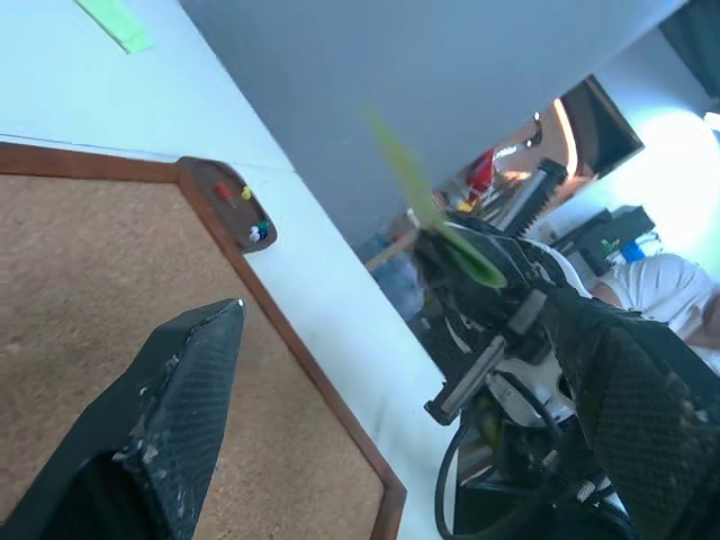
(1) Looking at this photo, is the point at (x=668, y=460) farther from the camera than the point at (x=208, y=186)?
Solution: no
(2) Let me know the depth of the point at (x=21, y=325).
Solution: about 0.164 m
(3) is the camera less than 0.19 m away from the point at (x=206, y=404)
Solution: yes
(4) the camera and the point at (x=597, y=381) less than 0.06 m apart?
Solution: no
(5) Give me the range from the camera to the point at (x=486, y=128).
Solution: about 0.846 m
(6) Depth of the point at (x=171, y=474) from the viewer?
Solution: about 0.064 m
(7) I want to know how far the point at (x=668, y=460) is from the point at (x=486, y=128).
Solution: about 0.863 m
